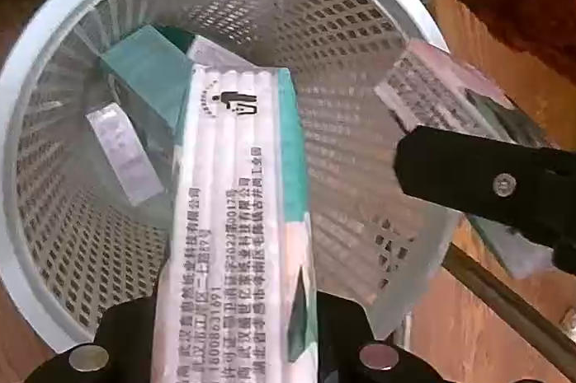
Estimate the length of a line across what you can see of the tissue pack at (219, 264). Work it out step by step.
Real size ~ 2.3 cm
Edge pixels: (166, 261), (313, 271)
Apparent size = sqrt((313 - 166)**2 + (271 - 261)**2) = 147 px
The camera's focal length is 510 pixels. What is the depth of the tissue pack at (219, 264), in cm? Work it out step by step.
Distance from the camera = focal length * real size / apparent size = 510 * 2.3 / 147 = 8.0 cm
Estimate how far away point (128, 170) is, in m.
0.401
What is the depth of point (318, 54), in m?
0.350
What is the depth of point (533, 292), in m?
0.621
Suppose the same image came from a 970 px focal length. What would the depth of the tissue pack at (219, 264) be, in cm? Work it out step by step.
Distance from the camera = focal length * real size / apparent size = 970 * 2.3 / 147 = 15.2 cm
